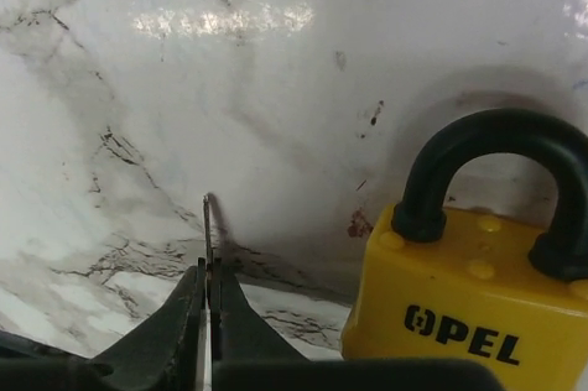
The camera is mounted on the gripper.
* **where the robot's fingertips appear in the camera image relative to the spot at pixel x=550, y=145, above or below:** below
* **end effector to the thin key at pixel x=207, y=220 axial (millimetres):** 8
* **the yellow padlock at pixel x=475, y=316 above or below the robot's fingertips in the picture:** below
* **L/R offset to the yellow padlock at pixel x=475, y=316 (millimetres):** 52 to the right
